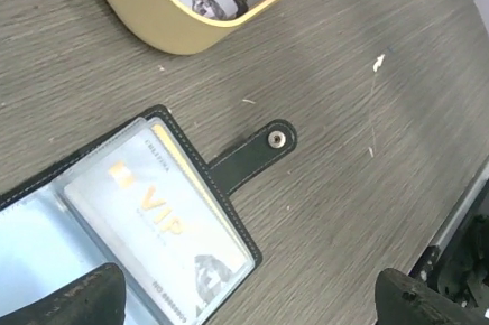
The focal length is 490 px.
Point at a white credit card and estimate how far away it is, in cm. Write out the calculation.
Pixel: (132, 188)
Edges: (103, 146), (219, 304)
Span in pixels = √((219 − 103)² + (304 − 146)²) = 196 px
Actual span ≈ 9.3 cm
Distance from the camera = focal length × actual span ÷ span in pixels = 490 × 9.3 ÷ 196 = 23.2 cm
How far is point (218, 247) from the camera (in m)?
0.247
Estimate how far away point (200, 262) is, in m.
0.238
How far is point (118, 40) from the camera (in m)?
0.247
